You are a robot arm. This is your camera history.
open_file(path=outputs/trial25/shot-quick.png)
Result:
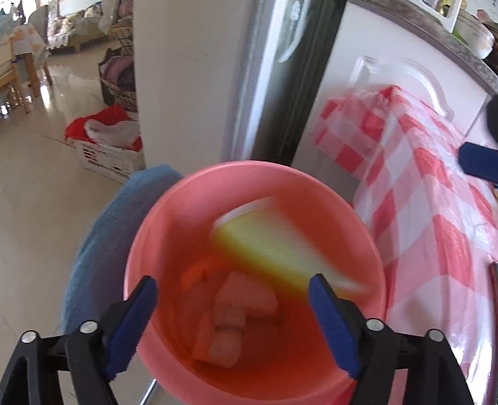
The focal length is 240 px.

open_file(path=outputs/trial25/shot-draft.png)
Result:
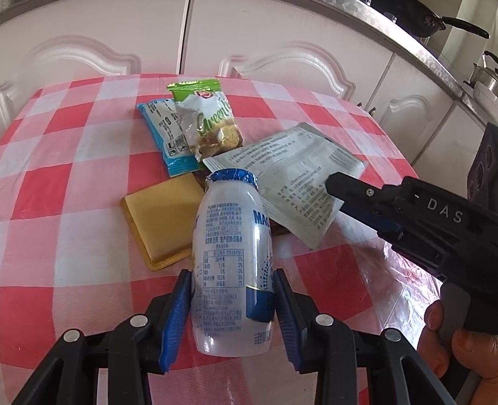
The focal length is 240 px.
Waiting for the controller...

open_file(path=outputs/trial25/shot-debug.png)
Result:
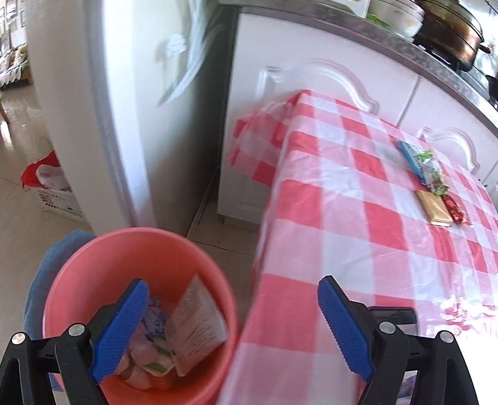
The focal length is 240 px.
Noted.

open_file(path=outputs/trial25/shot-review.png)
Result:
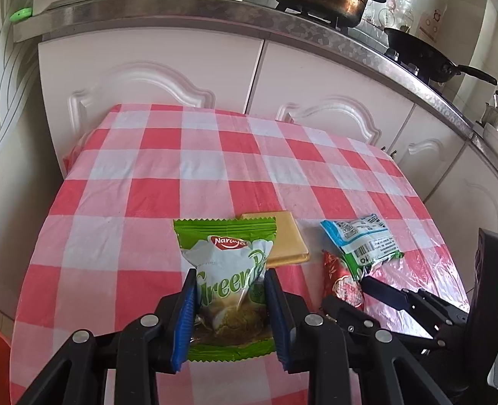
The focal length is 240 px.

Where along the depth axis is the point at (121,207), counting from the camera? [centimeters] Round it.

21 centimetres

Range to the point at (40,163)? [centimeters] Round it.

41 centimetres

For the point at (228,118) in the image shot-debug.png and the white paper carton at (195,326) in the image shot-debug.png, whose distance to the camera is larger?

the point at (228,118) in the image shot-debug.png

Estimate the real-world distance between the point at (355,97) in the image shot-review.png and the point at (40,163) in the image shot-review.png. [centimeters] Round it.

76 centimetres

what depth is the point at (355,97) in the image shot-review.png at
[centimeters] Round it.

43 centimetres

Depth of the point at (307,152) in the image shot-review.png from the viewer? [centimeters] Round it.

37 centimetres

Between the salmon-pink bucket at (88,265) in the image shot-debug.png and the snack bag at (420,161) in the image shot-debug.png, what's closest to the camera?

the salmon-pink bucket

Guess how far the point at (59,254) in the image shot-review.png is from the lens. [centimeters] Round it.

16 centimetres

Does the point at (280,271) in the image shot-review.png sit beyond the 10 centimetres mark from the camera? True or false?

true

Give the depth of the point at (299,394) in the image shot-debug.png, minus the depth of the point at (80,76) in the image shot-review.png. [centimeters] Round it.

-17 centimetres

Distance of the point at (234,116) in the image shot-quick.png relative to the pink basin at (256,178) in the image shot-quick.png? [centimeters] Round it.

10 centimetres

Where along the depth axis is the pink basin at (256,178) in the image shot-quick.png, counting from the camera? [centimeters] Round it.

24 centimetres

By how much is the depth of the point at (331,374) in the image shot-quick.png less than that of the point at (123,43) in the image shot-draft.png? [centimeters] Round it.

11 centimetres

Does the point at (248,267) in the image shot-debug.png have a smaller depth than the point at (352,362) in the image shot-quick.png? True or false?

false

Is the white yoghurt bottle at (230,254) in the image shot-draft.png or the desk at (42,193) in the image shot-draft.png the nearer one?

the white yoghurt bottle

